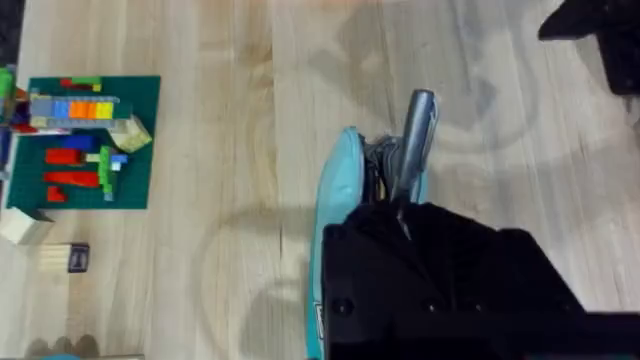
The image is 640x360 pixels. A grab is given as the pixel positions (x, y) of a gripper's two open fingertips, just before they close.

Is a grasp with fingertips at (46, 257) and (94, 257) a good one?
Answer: Yes

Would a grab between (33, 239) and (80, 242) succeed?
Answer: No

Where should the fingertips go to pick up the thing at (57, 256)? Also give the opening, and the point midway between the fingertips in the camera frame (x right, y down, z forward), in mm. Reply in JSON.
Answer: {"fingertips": [[62, 291], [74, 225]], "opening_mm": 68, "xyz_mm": [-264, 79, 386]}

